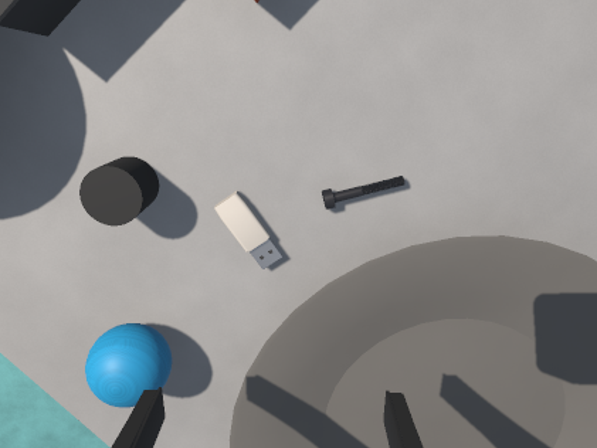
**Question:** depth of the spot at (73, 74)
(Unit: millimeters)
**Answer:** 193mm

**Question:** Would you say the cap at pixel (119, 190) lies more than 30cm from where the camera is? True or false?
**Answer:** false

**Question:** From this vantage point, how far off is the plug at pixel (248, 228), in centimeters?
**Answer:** 20.8cm

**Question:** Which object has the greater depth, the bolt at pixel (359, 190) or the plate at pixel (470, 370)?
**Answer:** the plate

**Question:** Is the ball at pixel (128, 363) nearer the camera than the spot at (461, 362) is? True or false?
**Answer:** true

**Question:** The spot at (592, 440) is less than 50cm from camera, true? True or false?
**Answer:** true

